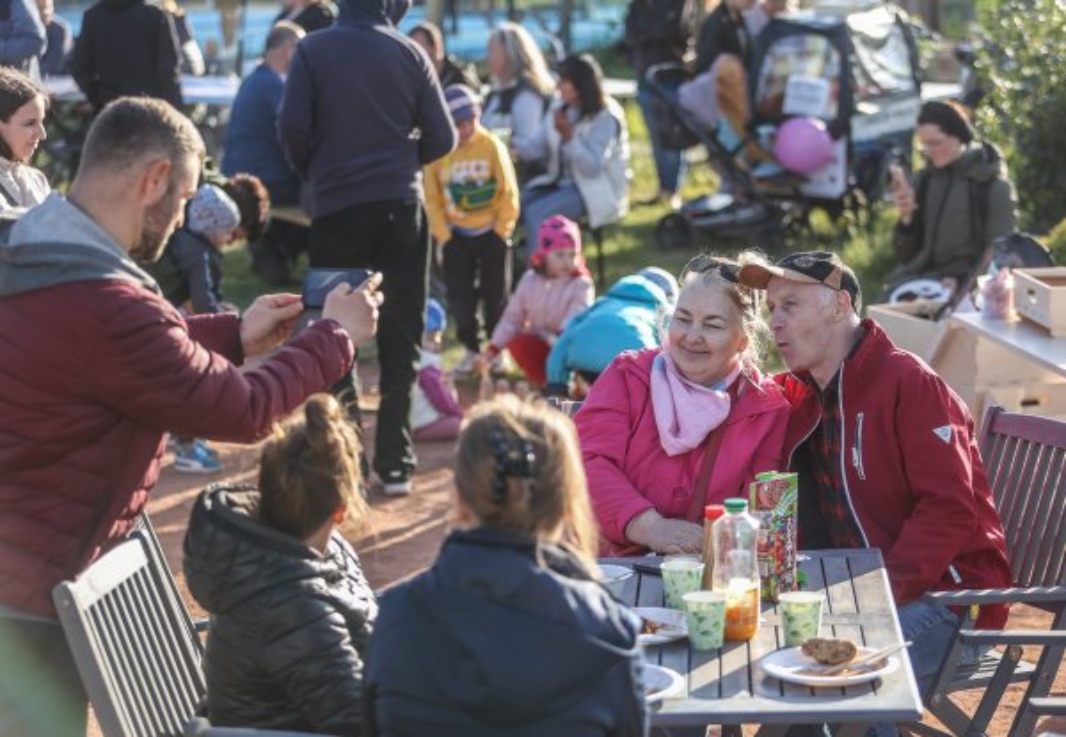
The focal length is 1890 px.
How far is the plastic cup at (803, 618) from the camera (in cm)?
377.9
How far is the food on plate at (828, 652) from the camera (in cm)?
360.5
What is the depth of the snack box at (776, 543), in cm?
409.0
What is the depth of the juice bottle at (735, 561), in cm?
390.0
